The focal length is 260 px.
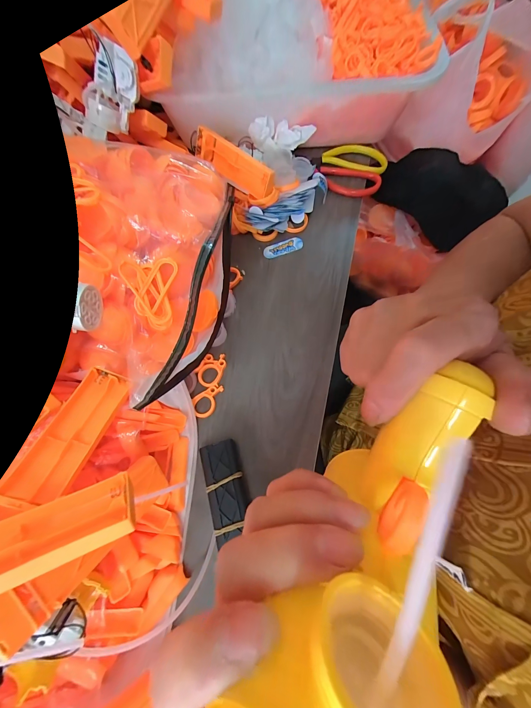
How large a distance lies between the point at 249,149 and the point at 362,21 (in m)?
0.197

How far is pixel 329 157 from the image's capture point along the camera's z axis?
0.371 meters

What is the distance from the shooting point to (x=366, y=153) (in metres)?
0.377

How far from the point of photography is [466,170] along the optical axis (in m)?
0.461

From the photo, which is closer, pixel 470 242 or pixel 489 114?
pixel 470 242

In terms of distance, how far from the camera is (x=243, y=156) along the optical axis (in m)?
0.299

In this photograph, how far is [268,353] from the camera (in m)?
0.284

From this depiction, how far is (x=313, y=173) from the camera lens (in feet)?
1.181

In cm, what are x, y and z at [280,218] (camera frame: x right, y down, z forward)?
(1.8, -16.5, 32.0)

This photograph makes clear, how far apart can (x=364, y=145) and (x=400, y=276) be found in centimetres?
23.2

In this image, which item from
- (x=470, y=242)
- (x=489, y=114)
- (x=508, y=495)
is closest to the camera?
(x=508, y=495)

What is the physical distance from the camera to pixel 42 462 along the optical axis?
17.0cm

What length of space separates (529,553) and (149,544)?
23.7 centimetres

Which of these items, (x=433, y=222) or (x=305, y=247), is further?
(x=433, y=222)

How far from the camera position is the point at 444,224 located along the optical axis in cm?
47.0

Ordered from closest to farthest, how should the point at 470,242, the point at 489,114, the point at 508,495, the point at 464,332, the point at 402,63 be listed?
the point at 464,332 → the point at 508,495 → the point at 470,242 → the point at 402,63 → the point at 489,114

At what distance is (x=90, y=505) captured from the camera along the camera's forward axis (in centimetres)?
14.8

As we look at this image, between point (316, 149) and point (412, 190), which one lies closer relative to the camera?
point (316, 149)

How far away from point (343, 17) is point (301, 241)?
0.933 feet

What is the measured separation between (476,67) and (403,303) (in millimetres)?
565

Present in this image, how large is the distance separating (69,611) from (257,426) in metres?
0.170

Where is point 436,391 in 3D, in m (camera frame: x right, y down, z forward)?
(0.067, 0.015, 0.104)

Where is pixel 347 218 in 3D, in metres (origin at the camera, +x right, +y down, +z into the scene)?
(0.108, -0.179, 0.346)
